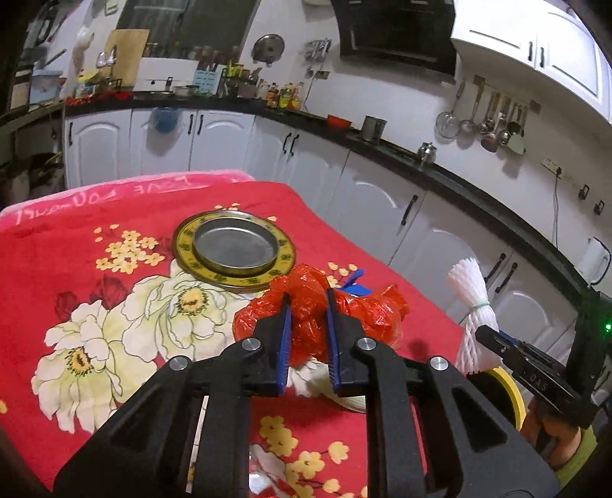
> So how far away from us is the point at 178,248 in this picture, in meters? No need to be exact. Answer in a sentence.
From where the picture was taken, the point at 178,248 is about 0.30 meters away.
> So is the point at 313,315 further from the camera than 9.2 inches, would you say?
no
